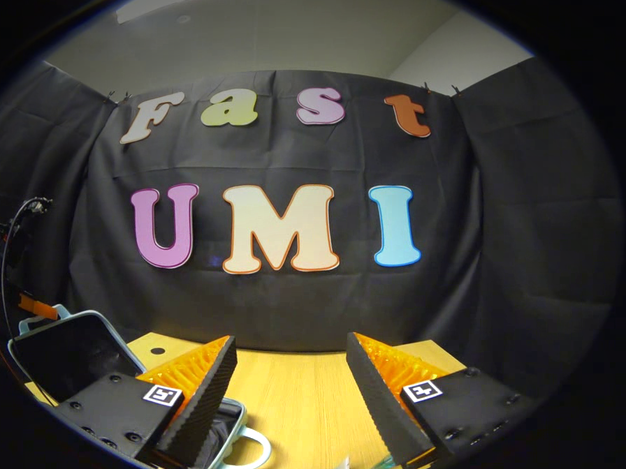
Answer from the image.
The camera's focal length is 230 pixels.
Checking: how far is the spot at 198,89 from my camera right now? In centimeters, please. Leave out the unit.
72.7
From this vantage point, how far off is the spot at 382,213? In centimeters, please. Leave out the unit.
77.2
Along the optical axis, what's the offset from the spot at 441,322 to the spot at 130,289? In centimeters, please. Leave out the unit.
-19.9
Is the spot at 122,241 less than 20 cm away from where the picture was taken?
No.
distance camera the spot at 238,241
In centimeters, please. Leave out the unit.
67.0
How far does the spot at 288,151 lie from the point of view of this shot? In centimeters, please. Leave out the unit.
74.6
